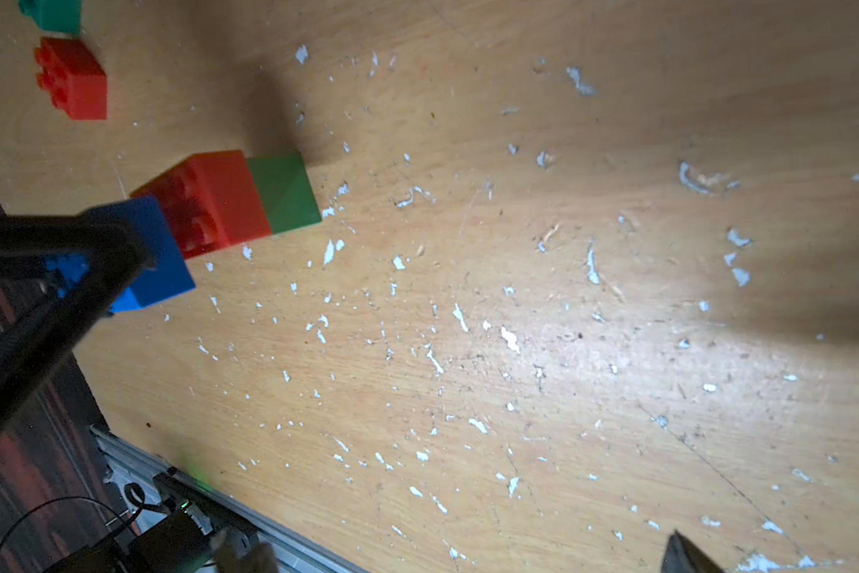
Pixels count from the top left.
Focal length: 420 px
The small red brick at pixel (72, 77): how wide (m)? Leave out the unit.

0.044

What distance separates the small red brick at pixel (72, 77) from the camera (m)? Leave out the unit.

0.254

